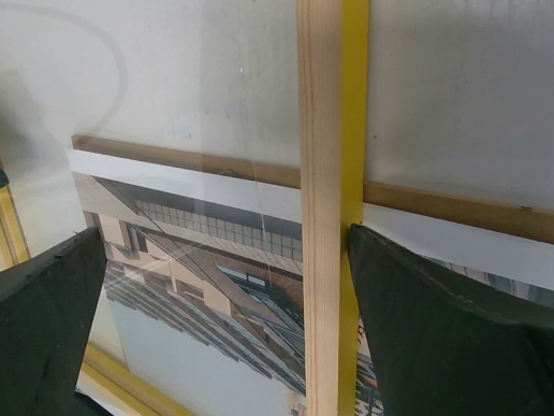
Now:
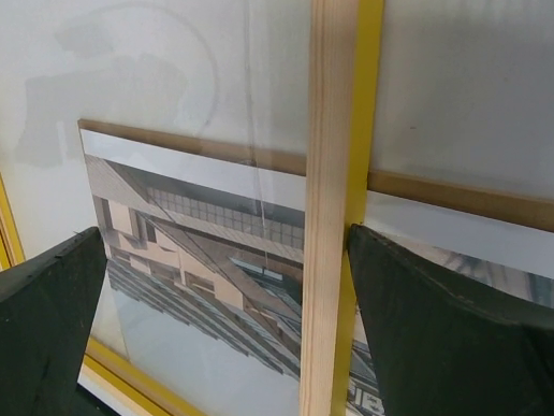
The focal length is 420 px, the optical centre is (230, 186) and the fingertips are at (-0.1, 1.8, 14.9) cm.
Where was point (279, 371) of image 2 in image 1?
[268, 376]
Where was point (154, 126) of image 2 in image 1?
[142, 141]
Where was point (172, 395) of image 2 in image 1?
[169, 401]
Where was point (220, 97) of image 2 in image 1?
[209, 111]
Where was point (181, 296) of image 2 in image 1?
[174, 303]
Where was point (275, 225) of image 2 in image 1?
[260, 233]
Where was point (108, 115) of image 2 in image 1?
[99, 131]
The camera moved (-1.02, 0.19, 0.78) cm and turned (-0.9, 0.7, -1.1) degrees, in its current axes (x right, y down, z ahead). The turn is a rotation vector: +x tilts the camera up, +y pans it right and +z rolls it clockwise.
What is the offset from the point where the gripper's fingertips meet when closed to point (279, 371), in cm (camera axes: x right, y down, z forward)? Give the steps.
Same point in image 1: (268, 376)
Lens distortion: small
With the camera's turn undone = (268, 376) rotated by (0.9, -0.7, 1.1) degrees = (259, 369)
Parallax in x = 259 - 279 = -20 px
Pixels from centre = 259 - 230 = 29 px
Depth = (focal length * move right - pixels from centre * move ahead) / parallax = (420 * (-1.02) - 29 * 0.78) / (-20) = (-428.4 - 22.62) / (-20) = -451.02 / (-20) = 22.6 cm
Right of the camera = (x - centre x) * depth / focal length = (279 - 230) * 22.6 / 420 = 2.6 cm
Down from the camera = (y - centre y) * depth / focal length = (371 - 186) * 22.6 / 420 = 10.0 cm
Offset = (right, down, depth) - fingertips = (2.6, 10.0, 22.6) - (-0.1, 1.8, 14.9) = (2.7, 8.2, 7.7) cm
Is that point where the fingertips would close? no
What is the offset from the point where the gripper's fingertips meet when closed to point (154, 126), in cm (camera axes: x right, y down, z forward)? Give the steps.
Same point in image 1: (142, 141)
Lens distortion: small
With the camera's turn undone = (142, 141) rotated by (0.9, -0.7, 1.1) degrees = (137, 132)
Parallax in x = 137 - 154 = -17 px
Pixels from centre = 137 - 230 = -93 px
Depth = (focal length * move right - pixels from centre * move ahead) / parallax = (420 * (-1.02) - (-93) * 0.78) / (-17) = (-428.4 - (-72.54)) / (-17) = -355.86 / (-17) = 20.9 cm
Right of the camera = (x - centre x) * depth / focal length = (154 - 230) * 20.9 / 420 = -3.8 cm
Down from the camera = (y - centre y) * depth / focal length = (126 - 186) * 20.9 / 420 = -3.0 cm
Offset = (right, down, depth) - fingertips = (-3.8, -3.0, 20.9) - (-0.1, 1.8, 14.9) = (-3.7, -4.8, 6.0) cm
Is that point where the fingertips would close? no
